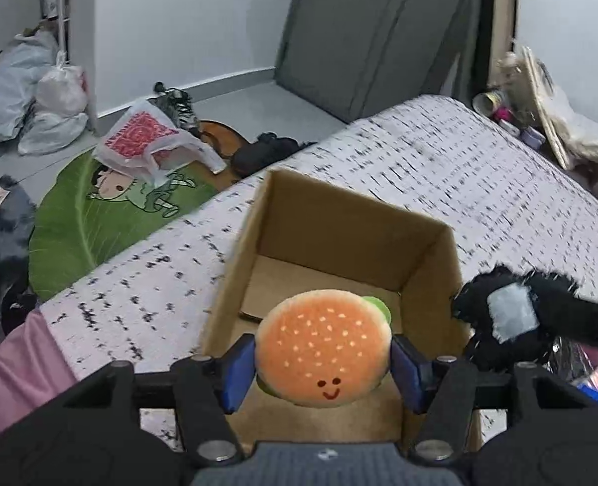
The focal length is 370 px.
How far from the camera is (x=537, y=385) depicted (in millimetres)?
76

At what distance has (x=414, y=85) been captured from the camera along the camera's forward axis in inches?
50.01

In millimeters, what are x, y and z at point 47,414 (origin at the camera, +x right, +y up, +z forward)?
(-56, -37, 61)

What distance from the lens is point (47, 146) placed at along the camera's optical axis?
3.206 ft

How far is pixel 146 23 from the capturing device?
3.236 feet

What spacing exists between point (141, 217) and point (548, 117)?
109.5 centimetres

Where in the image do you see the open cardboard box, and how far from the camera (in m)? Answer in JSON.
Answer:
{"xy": [275, 210], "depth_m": 0.296}

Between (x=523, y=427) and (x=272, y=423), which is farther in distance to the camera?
(x=272, y=423)

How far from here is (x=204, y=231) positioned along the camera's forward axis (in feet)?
1.094

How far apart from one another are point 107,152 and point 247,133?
53.4 centimetres

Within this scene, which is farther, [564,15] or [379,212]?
[564,15]

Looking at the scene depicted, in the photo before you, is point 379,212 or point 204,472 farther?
point 379,212

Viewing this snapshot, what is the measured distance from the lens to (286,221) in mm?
302

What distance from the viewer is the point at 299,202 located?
0.944 feet

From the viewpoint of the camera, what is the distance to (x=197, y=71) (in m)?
1.306

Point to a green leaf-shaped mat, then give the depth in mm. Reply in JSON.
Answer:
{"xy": [81, 230], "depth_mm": 835}

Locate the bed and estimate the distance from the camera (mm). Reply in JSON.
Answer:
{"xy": [479, 181], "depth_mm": 528}

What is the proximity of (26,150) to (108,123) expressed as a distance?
0.312 m

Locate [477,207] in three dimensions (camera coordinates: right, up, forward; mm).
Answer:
(243, 49, 464)

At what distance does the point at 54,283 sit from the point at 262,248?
66.4cm
